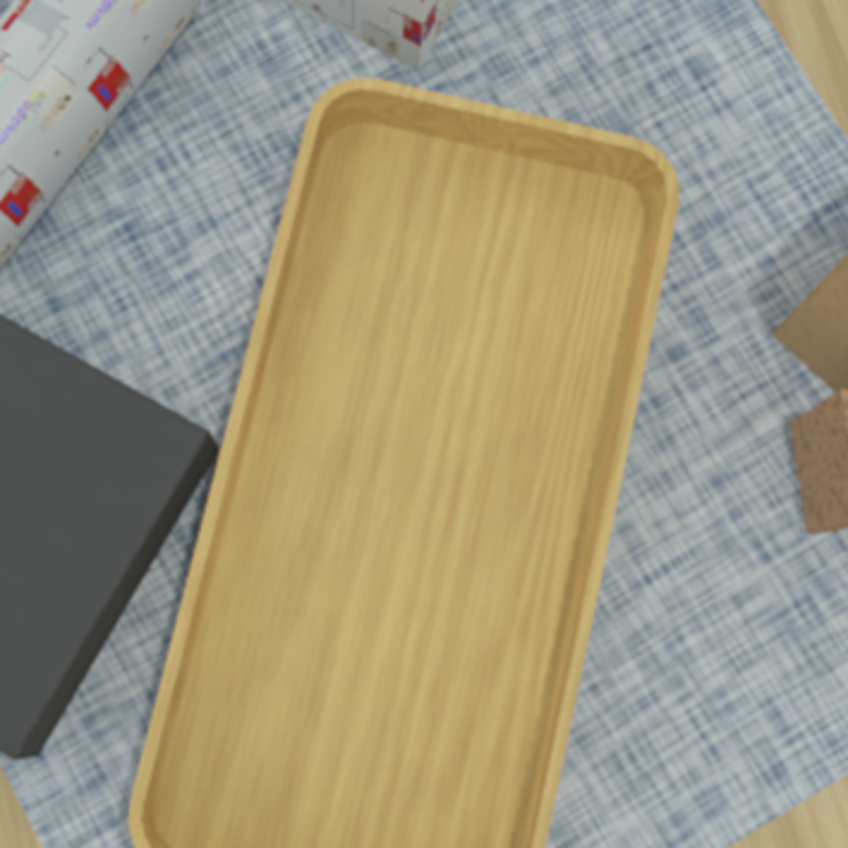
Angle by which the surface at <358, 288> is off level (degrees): 0 deg
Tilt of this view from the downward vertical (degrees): 11 deg
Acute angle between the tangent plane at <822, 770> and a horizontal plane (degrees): 1 deg
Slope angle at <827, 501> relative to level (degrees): 90 deg
